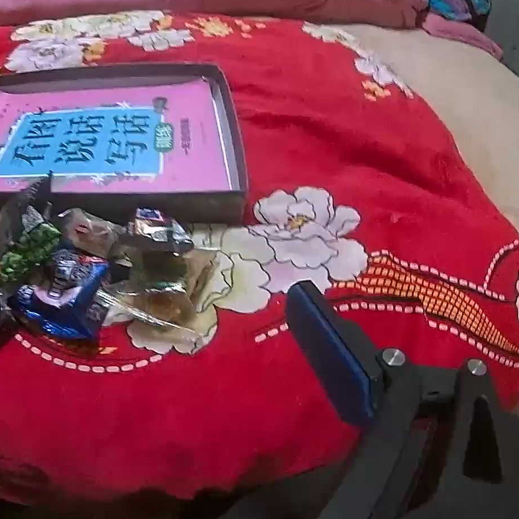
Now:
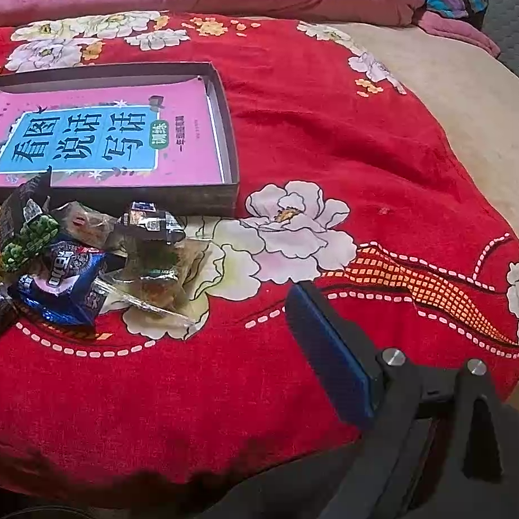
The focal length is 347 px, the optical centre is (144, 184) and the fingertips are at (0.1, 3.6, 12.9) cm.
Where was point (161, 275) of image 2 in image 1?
[168, 287]
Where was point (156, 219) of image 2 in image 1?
[163, 228]
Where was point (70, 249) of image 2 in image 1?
[72, 258]
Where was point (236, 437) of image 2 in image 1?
[243, 453]
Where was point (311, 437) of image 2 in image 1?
[318, 452]
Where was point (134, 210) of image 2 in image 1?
[139, 218]
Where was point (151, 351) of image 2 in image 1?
[157, 366]
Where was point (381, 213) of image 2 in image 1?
[392, 220]
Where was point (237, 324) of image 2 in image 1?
[247, 338]
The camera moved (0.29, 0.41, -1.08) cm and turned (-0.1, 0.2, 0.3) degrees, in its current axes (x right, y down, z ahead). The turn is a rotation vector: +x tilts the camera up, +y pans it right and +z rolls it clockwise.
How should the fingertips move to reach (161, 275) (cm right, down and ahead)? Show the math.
Match in image 1: (168, 287)
Lens distortion: too large to triangulate
Estimated depth ≈ 20.3 cm
Right of the camera ≈ 1.0 cm
Down from the camera ≈ 5.5 cm
Offset = (right, down, depth) - fingertips = (1.0, 5.5, 20.3) - (0.1, 3.6, 12.9) = (0.9, 1.9, 7.4) cm
Would closing now pinch that exact spot? no
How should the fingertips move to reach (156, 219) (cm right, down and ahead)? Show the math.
Match in image 1: (163, 228)
Lens distortion: small
Corrected for the turn = (163, 228) rotated by (0.1, -0.2, -0.3) degrees = (162, 227)
Shift in y = 227 - 219 = 8 px, too small to triangulate
Estimated depth ≈ 20.8 cm
Right of the camera = (x - centre x) · depth / focal length = (156 - 144) · 20.8 / 347 = 0.7 cm
Down from the camera = (y - centre y) · depth / focal length = (219 - 184) · 20.8 / 347 = 2.1 cm
Offset = (right, down, depth) - fingertips = (0.7, 2.1, 20.8) - (0.1, 3.6, 12.9) = (0.6, -1.5, 7.9) cm
Would closing now pinch that exact spot? no
